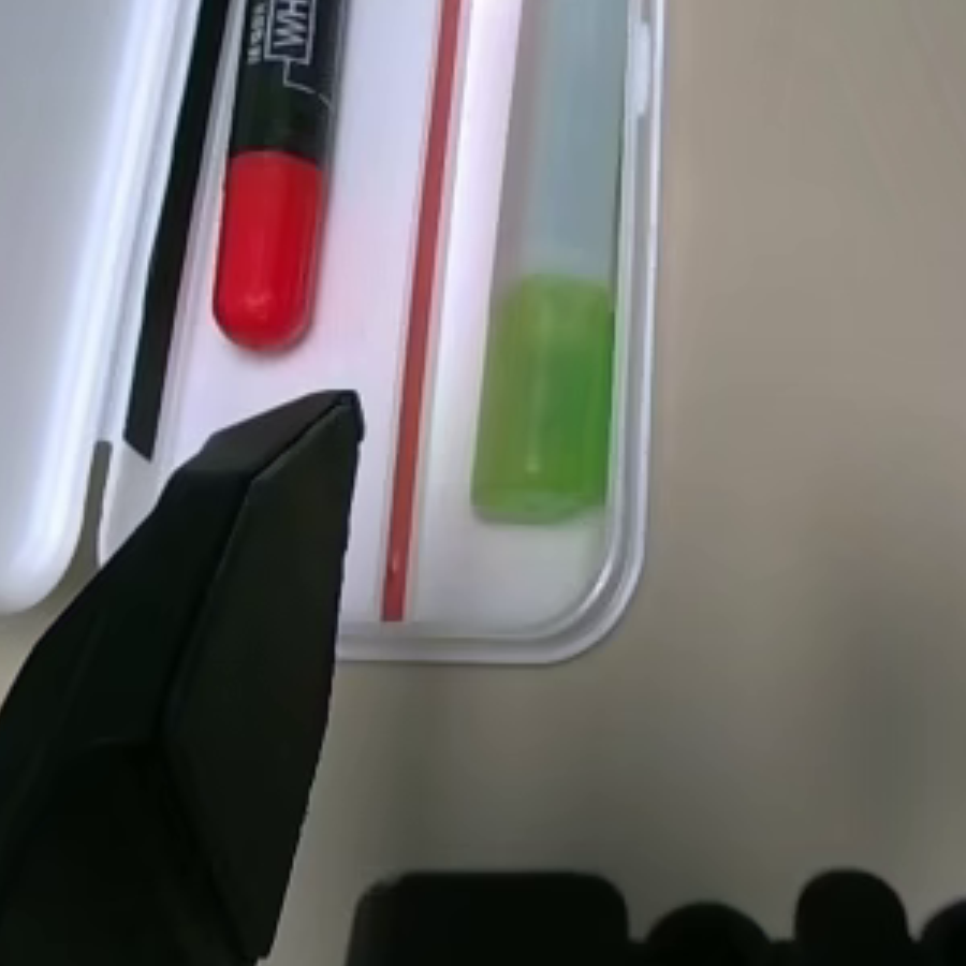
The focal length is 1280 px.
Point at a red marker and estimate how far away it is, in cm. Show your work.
Position in the image: (272, 233)
Edge pixels: (246, 47), (336, 57)
Apparent span = sqrt((336 - 246)^2 + (57 - 47)^2) = 91 px
Real span ≈ 1.6 cm
Distance = focal length * real span / apparent span = 1280 * 1.6 / 91 = 22.5 cm
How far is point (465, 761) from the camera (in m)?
0.19
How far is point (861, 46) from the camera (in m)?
0.23
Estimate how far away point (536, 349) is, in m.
0.20
